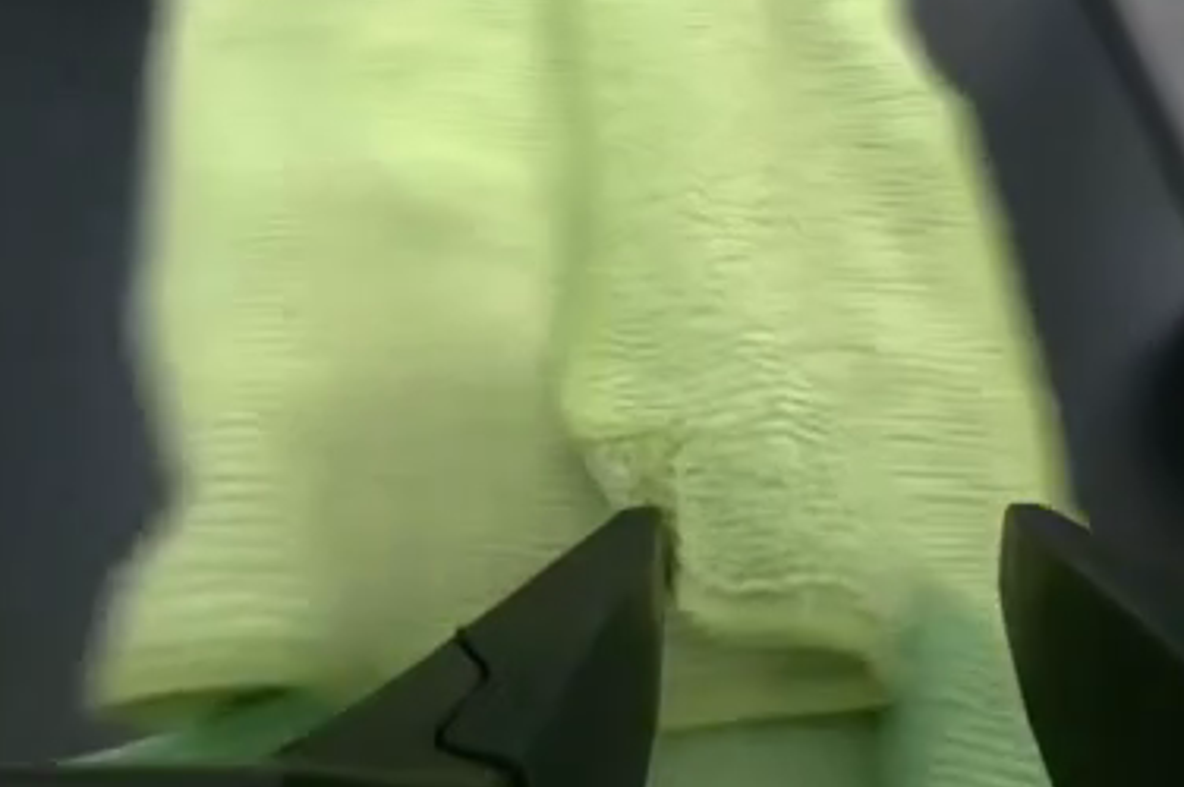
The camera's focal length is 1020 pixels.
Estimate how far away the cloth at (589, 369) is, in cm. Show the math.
Physical size ~ 12.8 cm
Endpoints: (149, 369), (1034, 369)
Size in the image = 1034 - 149 = 885 px
Depth = focal length * physical size / size in the image = 1020 * 12.8 / 885 = 14.8 cm
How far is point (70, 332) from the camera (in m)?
0.135
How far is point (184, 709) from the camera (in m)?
0.111
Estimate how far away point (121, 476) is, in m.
0.127
